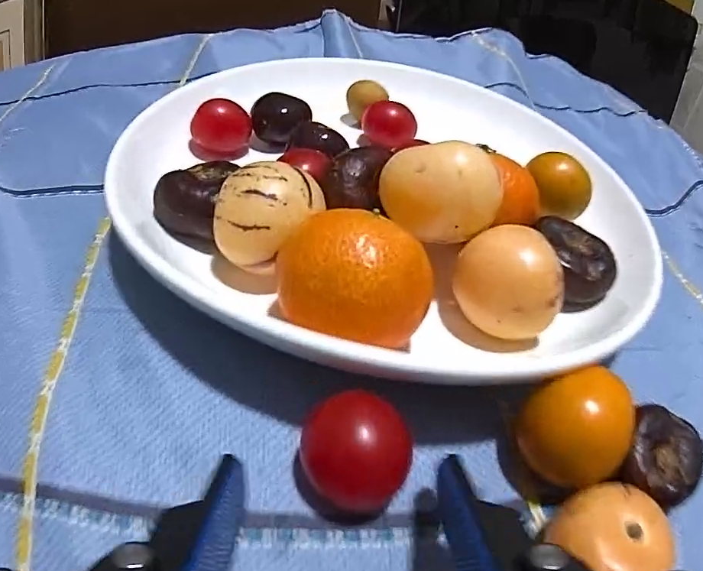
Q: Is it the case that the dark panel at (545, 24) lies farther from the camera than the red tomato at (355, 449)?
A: yes
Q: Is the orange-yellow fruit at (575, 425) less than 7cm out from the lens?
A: no
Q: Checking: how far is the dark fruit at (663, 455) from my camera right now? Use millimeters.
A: 125mm
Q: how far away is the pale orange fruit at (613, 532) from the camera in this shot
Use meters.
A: 0.096m
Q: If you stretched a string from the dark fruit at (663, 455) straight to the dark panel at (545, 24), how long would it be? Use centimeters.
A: 238.3cm
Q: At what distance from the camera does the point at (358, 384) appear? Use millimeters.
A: 153mm
